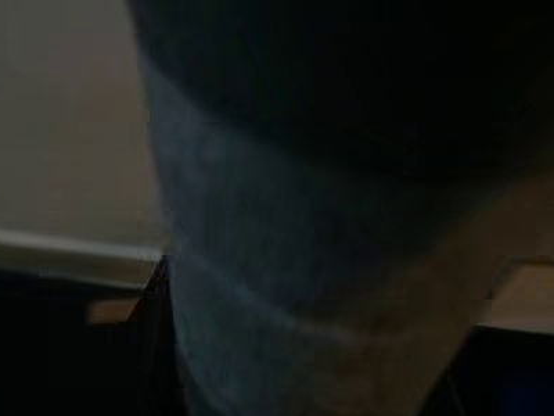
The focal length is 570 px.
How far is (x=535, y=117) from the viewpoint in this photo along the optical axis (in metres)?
0.041

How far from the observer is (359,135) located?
0.040 m

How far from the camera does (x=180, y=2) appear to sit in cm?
3.9

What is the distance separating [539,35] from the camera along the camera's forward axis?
37 mm

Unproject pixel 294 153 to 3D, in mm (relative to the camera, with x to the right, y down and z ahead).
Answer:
(1, -4, 42)

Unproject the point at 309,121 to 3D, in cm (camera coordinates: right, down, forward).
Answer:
(0.2, -0.6, 4.0)

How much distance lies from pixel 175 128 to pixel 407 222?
0.80 inches

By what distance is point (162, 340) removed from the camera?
0.229ft

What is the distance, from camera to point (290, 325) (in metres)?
0.052

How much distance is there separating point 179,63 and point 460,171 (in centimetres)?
2.3

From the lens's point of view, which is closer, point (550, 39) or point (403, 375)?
point (550, 39)

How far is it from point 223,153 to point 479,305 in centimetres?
3.1

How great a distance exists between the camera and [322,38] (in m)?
0.037

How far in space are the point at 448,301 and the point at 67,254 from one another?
0.797 meters

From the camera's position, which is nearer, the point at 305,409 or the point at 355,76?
the point at 355,76

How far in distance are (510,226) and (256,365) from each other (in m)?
0.027

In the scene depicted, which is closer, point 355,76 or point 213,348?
point 355,76

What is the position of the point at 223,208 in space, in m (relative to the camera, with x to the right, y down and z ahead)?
(-0.005, 0.000, 0.048)

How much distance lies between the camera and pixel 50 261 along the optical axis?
2.630ft

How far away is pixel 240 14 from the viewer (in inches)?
1.49
